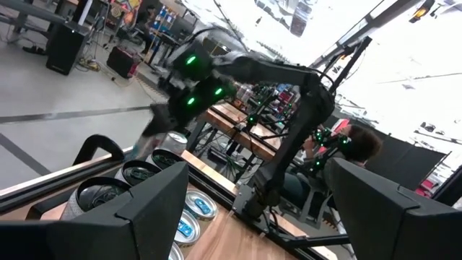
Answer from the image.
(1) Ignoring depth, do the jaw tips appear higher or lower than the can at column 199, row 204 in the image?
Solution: higher
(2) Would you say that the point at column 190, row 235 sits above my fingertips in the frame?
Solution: no
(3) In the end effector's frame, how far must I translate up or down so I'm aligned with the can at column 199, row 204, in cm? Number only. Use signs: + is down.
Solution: 14.5
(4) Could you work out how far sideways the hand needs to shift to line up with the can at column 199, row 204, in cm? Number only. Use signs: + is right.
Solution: -5.5
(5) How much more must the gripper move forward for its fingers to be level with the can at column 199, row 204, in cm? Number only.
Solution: 16.6
